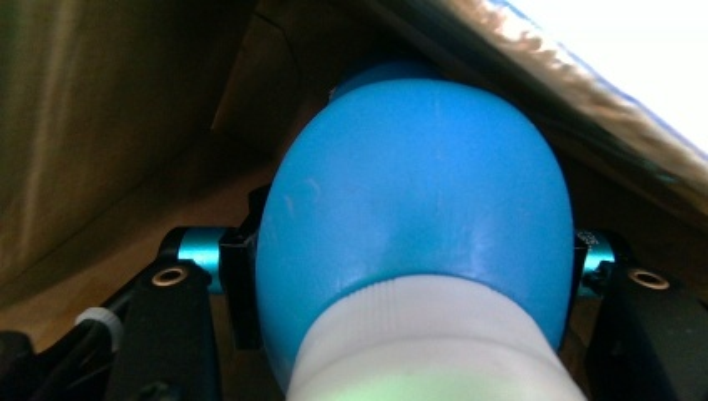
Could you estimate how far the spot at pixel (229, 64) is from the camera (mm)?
186 mm

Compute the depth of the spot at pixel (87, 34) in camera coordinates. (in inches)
3.0 in

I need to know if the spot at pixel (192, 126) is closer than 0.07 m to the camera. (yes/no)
No

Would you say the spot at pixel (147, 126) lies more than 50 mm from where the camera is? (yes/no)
Yes

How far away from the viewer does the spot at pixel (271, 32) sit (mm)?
189 mm

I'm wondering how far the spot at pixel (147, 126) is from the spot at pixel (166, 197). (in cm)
2.8 cm

